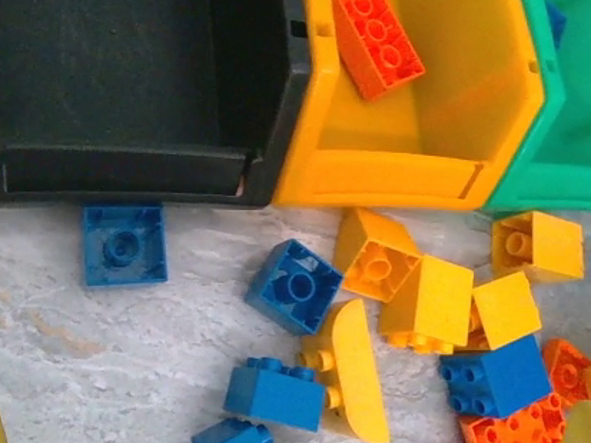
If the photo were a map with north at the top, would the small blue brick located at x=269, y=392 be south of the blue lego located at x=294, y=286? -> yes
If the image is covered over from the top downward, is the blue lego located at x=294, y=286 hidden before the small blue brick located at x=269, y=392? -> yes
